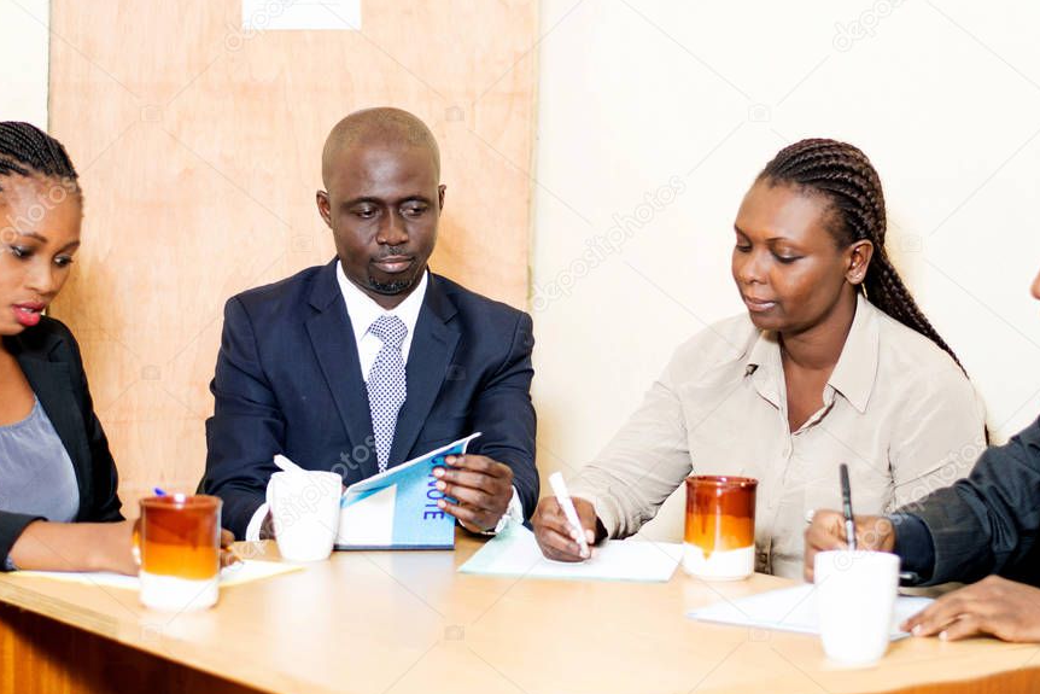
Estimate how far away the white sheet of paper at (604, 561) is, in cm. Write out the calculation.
Edge pixels: (478, 549), (681, 561)
Real size ~ 31.2 cm
Apparent size = sqrt((681 - 478)**2 + (561 - 549)**2) = 203 px
Focal length ~ 1310 px
Distance from the camera = focal length * real size / apparent size = 1310 * 31.2 / 203 = 201.3 cm
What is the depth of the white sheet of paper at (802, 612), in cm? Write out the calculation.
Edge pixels: (692, 612), (906, 633)
Real size ~ 27.7 cm
Apparent size = sqrt((906 - 692)**2 + (633 - 612)**2) = 215 px
Distance from the camera = focal length * real size / apparent size = 1310 * 27.7 / 215 = 168.8 cm
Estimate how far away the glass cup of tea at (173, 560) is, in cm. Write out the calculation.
Edge pixels: (178, 494), (178, 612)
Real size ~ 15.0 cm
Apparent size = 612 - 494 = 118 px
Distance from the camera = focal length * real size / apparent size = 1310 * 15.0 / 118 = 166.5 cm
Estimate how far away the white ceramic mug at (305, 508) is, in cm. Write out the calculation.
Edge pixels: (294, 464), (294, 562)
Real size ~ 14.9 cm
Apparent size = 562 - 464 = 98 px
Distance from the camera = focal length * real size / apparent size = 1310 * 14.9 / 98 = 199.2 cm
